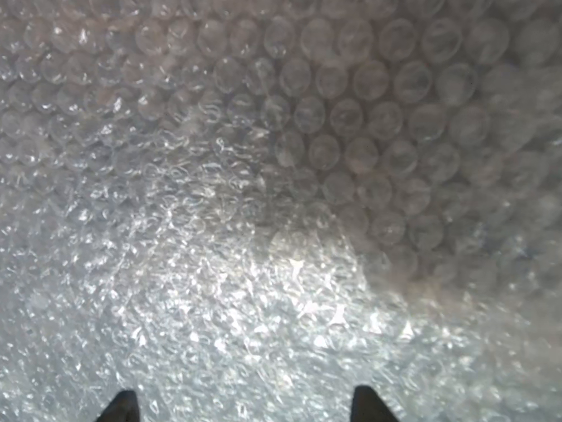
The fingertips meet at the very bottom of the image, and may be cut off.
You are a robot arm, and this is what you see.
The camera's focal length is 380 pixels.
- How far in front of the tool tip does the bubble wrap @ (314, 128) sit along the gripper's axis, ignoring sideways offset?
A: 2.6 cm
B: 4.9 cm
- B
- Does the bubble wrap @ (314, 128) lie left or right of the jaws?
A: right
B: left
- A
